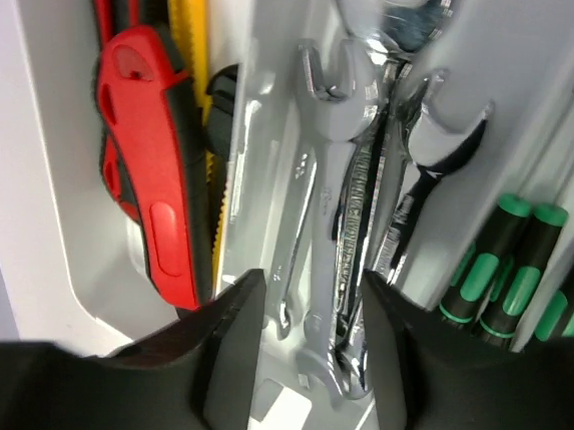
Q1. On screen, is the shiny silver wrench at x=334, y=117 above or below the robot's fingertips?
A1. above

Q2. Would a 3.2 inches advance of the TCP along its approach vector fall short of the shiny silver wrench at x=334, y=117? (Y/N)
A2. N

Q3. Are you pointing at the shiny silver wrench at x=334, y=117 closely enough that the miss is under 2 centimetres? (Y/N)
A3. N

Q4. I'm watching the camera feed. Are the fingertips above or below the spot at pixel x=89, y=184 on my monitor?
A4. below

